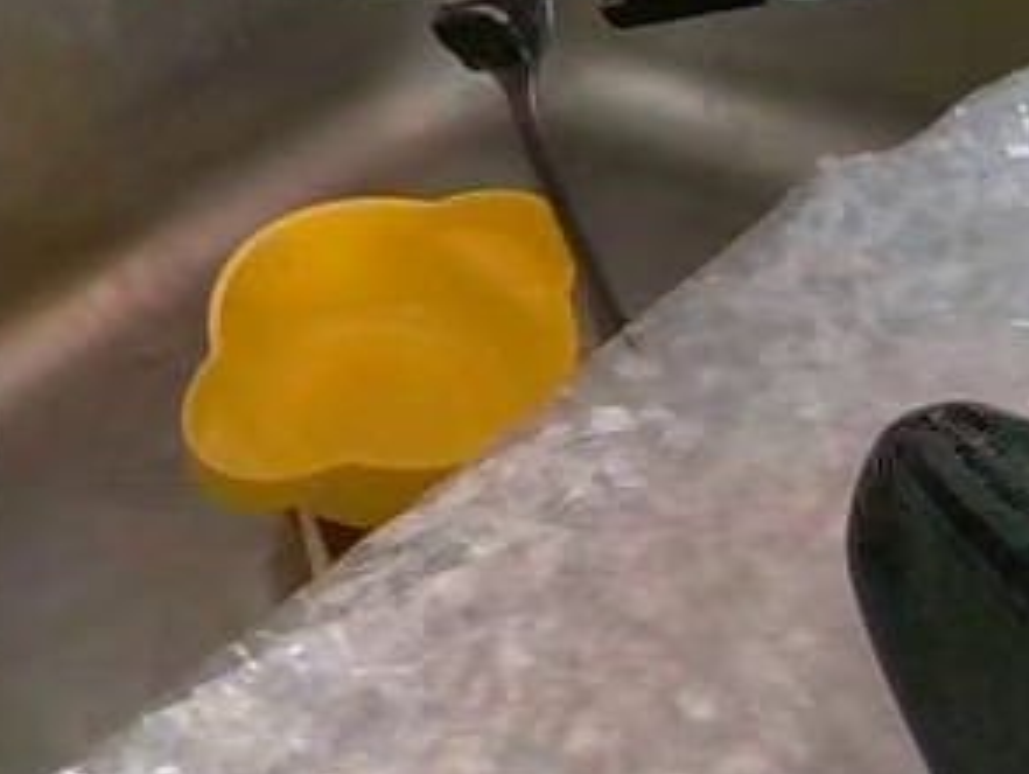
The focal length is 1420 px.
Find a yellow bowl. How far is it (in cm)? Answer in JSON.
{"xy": [386, 330], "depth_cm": 44.4}
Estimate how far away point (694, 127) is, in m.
0.522
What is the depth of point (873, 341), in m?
0.155
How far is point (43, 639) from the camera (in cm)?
42.0
